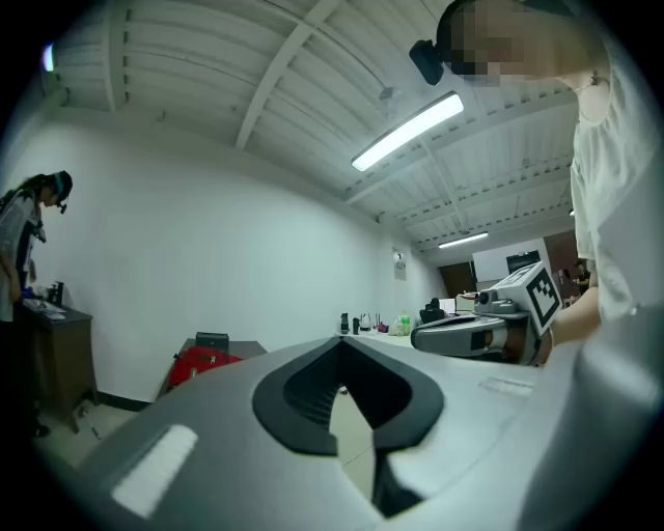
Point to a lit strip light, then give the depth in metres. (Use "unknown" if it's out of view.) -> (406,132), 1.02 m
Which of the spot at (438,317) and the spot at (283,172) is the camera farther from? Use a full sentence. -> Out of the spot at (438,317) and the spot at (283,172), the one further from the camera is the spot at (438,317).
